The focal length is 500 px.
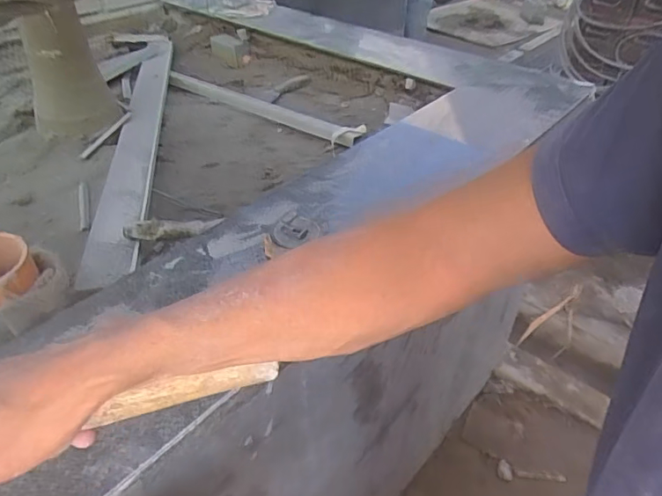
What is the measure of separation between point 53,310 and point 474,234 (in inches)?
20.43

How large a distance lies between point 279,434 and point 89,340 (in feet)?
1.181

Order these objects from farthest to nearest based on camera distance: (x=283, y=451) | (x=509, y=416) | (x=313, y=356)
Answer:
(x=509, y=416), (x=283, y=451), (x=313, y=356)

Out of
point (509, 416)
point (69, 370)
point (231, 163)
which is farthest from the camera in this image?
point (509, 416)

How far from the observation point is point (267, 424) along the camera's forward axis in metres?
0.588

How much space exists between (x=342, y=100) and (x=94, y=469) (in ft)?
3.646

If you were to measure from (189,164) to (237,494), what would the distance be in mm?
670

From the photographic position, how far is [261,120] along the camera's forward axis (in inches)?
47.46

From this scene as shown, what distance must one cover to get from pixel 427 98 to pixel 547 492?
1.181 metres

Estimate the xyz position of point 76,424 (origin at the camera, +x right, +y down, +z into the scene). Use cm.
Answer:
(-16.0, 11.1, 31.5)

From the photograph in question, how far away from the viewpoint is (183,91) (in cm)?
136.9

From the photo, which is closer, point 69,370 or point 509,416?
point 69,370

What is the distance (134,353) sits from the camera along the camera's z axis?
31.4 cm

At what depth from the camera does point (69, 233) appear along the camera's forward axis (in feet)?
2.899

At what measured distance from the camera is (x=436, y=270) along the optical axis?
0.328 m

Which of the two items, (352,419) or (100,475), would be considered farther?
(352,419)

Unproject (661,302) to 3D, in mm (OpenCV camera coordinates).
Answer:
(147, 24, 224)

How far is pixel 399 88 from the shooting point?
4.348ft

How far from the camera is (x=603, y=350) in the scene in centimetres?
195.9

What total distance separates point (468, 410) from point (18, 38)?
1.586m

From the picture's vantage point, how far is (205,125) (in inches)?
46.98

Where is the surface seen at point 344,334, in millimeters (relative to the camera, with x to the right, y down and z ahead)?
(9, 59, 340)

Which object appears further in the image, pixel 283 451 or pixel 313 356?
pixel 283 451
